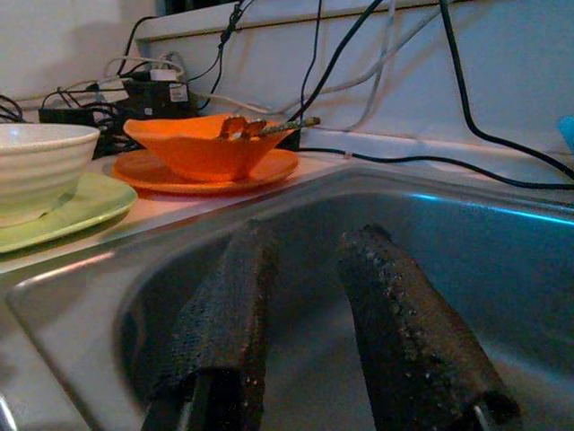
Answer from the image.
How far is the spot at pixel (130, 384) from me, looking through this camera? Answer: roughly 15.3 cm
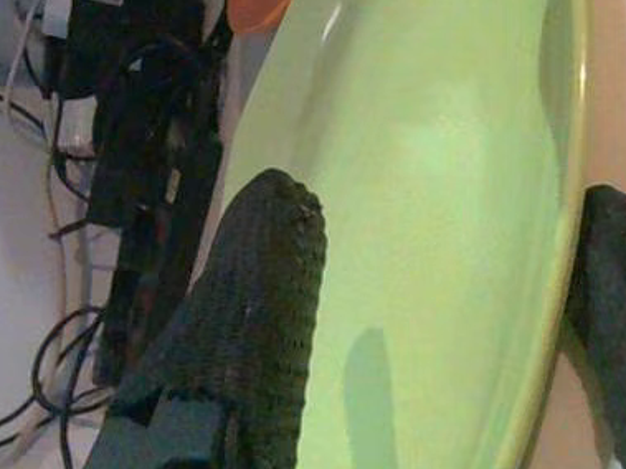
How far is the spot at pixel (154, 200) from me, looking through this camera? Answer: roughly 45.2 cm
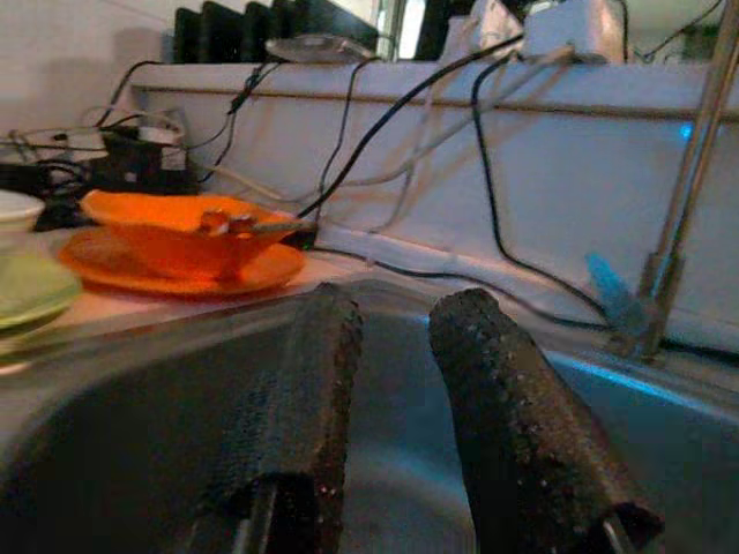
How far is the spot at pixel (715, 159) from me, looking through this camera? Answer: roughly 35.1 cm
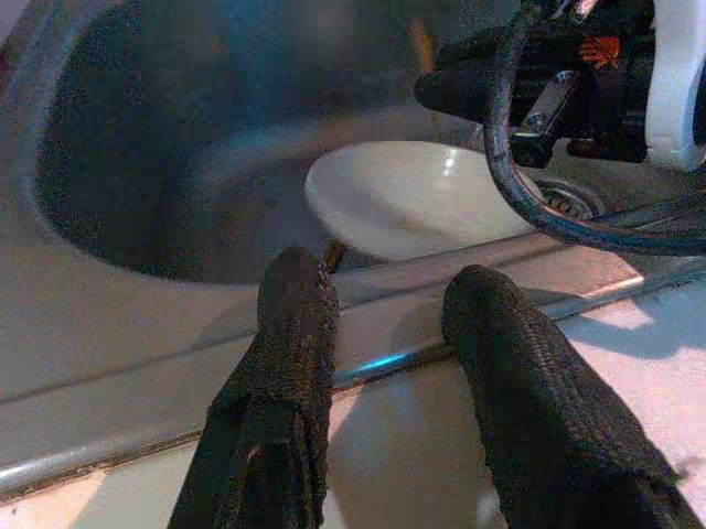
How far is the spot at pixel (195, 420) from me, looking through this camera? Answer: roughly 8.9 cm
